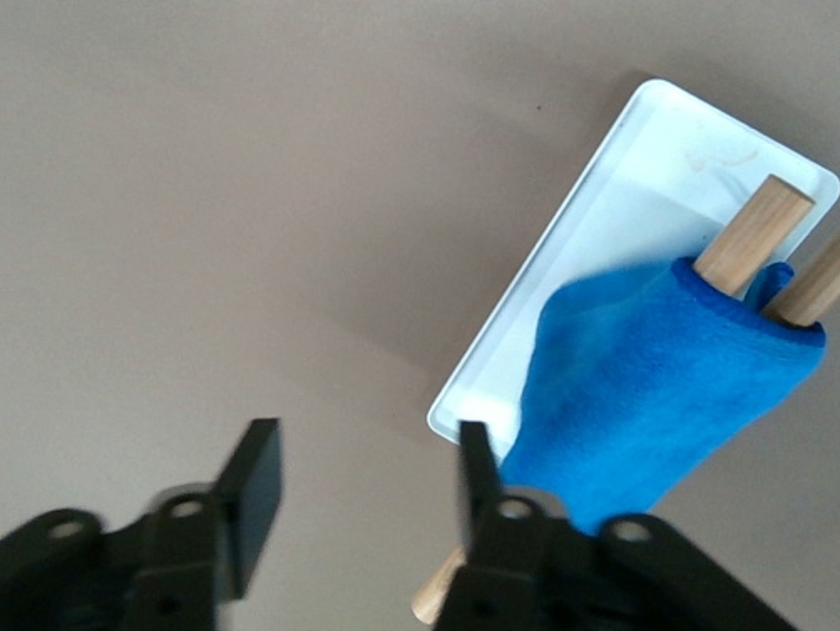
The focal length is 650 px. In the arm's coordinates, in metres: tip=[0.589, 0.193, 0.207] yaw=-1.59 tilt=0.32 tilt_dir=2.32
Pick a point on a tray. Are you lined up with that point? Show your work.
Tray: pixel (619, 196)
Where the gripper would land: (476, 233)
Gap right in the image ≈ 0.075 m
Gap up in the image ≈ 0.025 m
Image right, in the arm's axes = (cos(yaw), sin(yaw)) = (cos(-1.59), sin(-1.59)) = (-0.019, -1.000)
Image up, in the arm's axes = (-sin(yaw), cos(yaw)) = (1.000, -0.019)
Move = gap right × image right + gap up × image up = 0.075 × (-0.019, -1.000) + 0.025 × (1.000, -0.019) = (0.024, -0.075) m
Goal = tip + move = (0.589, 0.193) + (0.024, -0.075) = (0.613, 0.118) m
Distance to move = √(0.024² + (-0.075)²) = 0.079 m
Lined up (within 0.02 m)? 0.079 ≥ 0.02, so no
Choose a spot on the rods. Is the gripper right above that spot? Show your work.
Rods: pixel (755, 231)
Where the gripper would land: (476, 233)
Gap right in the image ≈ 0.103 m
Gap up in the image ≈ 0.049 m
Image right, in the arm's axes = (cos(yaw), sin(yaw)) = (cos(-1.59), sin(-1.59)) = (-0.019, -1.000)
Image up, in the arm's axes = (-sin(yaw), cos(yaw)) = (1.000, -0.019)
Move = gap right × image right + gap up × image up = 0.103 × (-0.019, -1.000) + 0.049 × (1.000, -0.019) = (0.047, -0.104) m
Goal = tip + move = (0.589, 0.193) + (0.047, -0.104) = (0.636, 0.089) m
Distance to move = √(0.047² + (-0.104)²) = 0.114 m
Lined up (within 0.02 m)? 0.114 ≥ 0.02, so no
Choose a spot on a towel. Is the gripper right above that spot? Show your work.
Towel: pixel (655, 380)
Where the gripper would land: (476, 233)
Gap right in the image ≈ 0.079 m
Gap up in the image ≈ -0.007 m
Image right, in the arm's axes = (cos(yaw), sin(yaw)) = (cos(-1.59), sin(-1.59)) = (-0.019, -1.000)
Image up, in the arm's axes = (-sin(yaw), cos(yaw)) = (1.000, -0.019)
Move = gap right × image right + gap up × image up = 0.079 × (-0.019, -1.000) + (-0.007) × (1.000, -0.019) = (-0.009, -0.079) m
Goal = tip + move = (0.589, 0.193) + (-0.009, -0.079) = (0.580, 0.114) m
Distance to move = √((-0.009)² + (-0.079)²) = 0.080 m
Lined up (within 0.02 m)? 0.080 ≥ 0.02, so no
